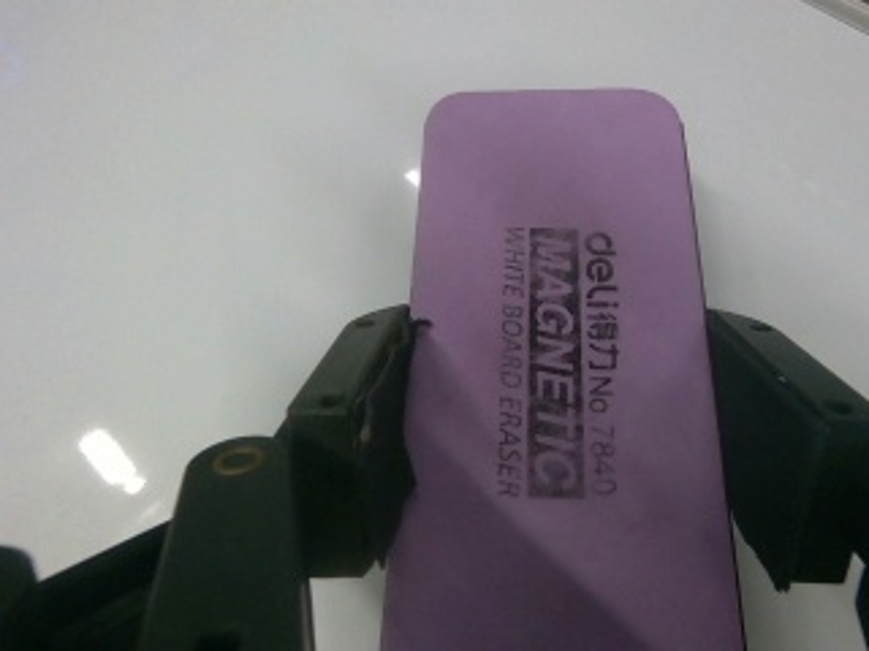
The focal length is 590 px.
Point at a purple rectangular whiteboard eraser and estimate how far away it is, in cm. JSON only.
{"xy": [563, 551], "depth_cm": 7.6}
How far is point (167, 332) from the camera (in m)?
0.132
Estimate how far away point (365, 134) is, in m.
0.150
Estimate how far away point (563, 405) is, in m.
0.083
